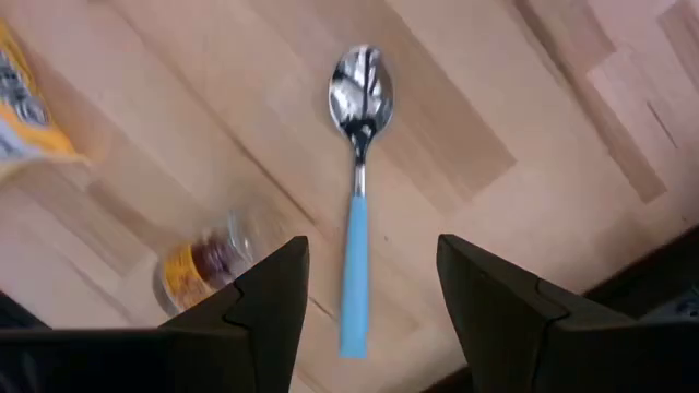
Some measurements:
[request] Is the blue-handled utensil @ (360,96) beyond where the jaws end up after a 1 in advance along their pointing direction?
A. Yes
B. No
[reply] A
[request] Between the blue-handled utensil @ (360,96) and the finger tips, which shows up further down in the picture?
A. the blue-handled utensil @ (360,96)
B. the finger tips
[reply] B
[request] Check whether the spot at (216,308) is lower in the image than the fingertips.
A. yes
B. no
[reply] A
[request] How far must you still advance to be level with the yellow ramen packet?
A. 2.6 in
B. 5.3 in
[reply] A
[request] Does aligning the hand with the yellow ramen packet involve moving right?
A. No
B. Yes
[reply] A
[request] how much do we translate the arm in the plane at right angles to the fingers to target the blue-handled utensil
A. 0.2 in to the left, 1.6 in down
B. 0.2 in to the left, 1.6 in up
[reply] B
